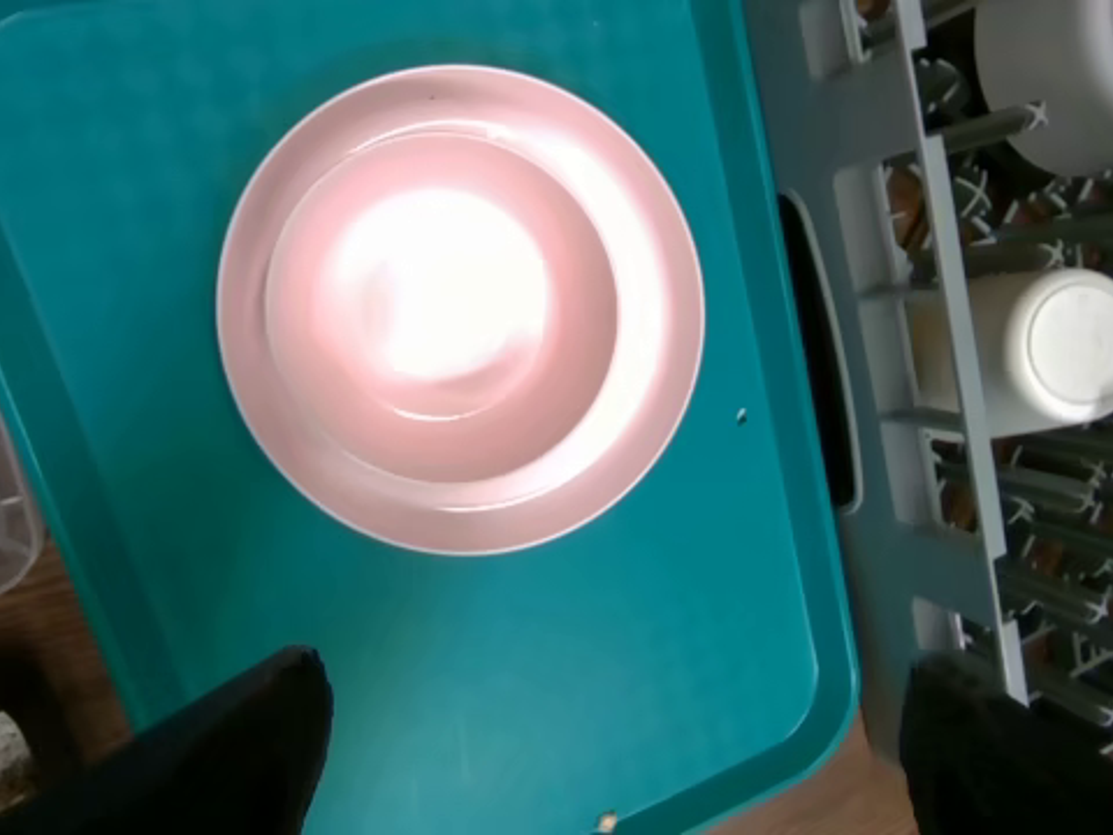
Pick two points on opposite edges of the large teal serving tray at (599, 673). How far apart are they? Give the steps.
True size ≈ 31.5 cm
Edges: (8, 417), (810, 417)
Size in the image = 810 - 8 = 802 px
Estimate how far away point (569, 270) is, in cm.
31.4
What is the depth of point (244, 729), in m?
0.075
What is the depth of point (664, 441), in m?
0.322
